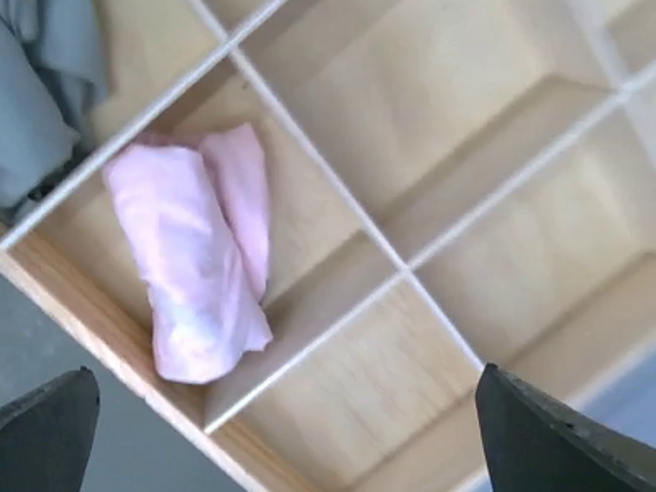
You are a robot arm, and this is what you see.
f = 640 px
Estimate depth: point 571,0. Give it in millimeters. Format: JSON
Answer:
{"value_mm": 251}
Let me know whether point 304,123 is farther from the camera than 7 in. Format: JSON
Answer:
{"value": true}
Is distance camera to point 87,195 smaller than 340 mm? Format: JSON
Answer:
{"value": true}
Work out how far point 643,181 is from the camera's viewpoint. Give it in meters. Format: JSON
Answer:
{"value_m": 0.293}
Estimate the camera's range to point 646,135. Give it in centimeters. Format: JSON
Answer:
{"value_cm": 27.0}
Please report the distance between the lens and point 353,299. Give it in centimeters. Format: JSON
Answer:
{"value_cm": 26.5}
